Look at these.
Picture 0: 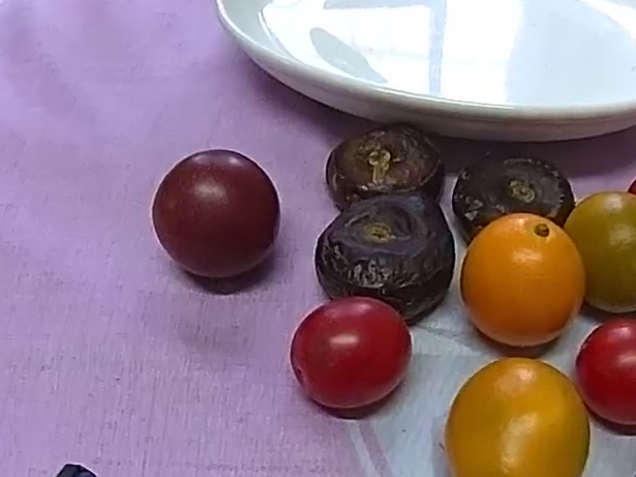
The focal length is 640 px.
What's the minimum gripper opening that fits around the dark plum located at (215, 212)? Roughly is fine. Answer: 4 centimetres
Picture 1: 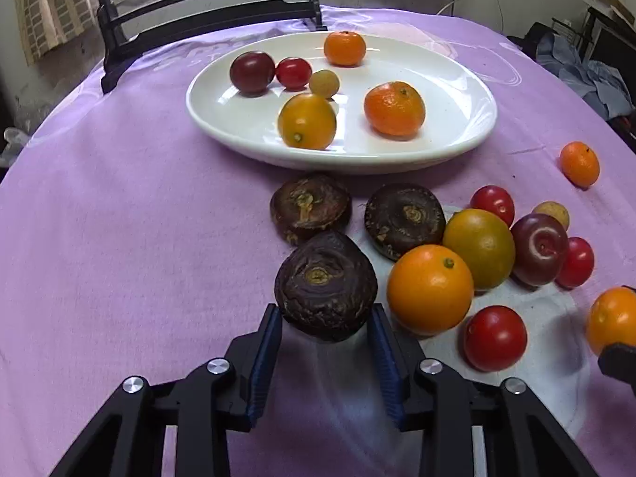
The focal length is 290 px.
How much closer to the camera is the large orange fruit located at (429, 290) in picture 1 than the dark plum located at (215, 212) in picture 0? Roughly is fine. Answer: 9 centimetres
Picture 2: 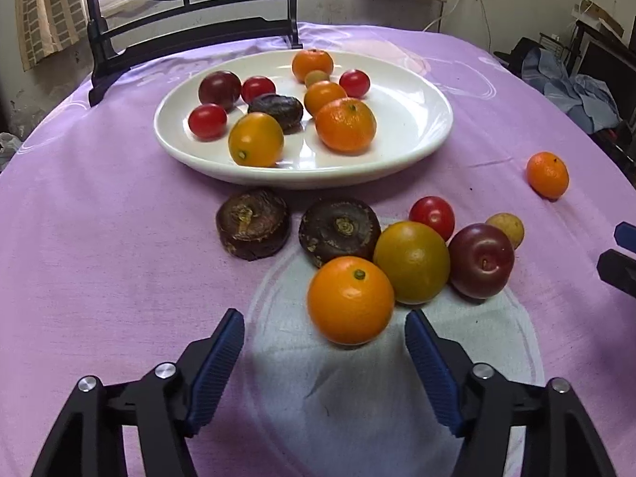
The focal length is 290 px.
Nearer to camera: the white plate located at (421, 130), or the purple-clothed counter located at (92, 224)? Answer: The purple-clothed counter
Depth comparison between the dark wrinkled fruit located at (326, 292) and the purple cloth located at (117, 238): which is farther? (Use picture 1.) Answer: The purple cloth
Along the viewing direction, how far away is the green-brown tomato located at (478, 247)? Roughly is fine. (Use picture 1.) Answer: 11 centimetres
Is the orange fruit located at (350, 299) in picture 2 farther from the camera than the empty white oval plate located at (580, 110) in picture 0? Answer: Nope
